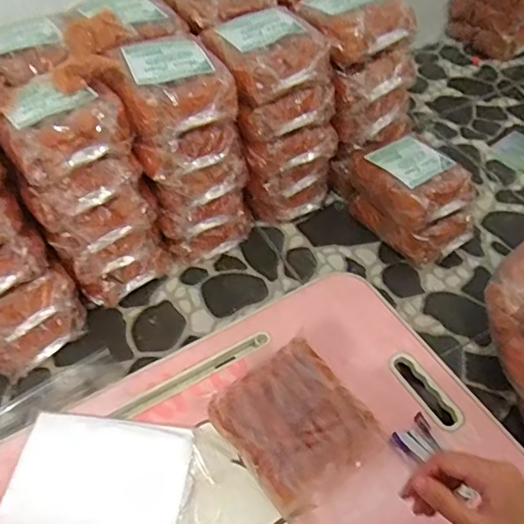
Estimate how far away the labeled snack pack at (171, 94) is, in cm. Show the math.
Edge pixels: (107, 82), (235, 82)
Physical span: about 15.5 cm
Apparent span = 235 - 107 = 128 px
Focal length: about 520 px
Depth = focal length * physical span / apparent span = 520 * 15.5 / 128 = 63.0 cm
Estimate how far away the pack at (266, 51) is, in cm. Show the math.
Edge pixels: (227, 68), (323, 36)
Physical span: about 13.1 cm
Apparent span = sqrt((323 - 227)^2 + (68 - 36)^2) = 101 px
Depth = focal length * physical span / apparent span = 520 * 13.1 / 101 = 67.4 cm
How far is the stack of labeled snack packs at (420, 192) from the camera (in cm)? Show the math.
Edge pixels: (413, 134), (413, 263)
Physical span: about 19.1 cm
Apparent span = 263 - 134 = 129 px
Depth = focal length * physical span / apparent span = 520 * 19.1 / 129 = 77.0 cm
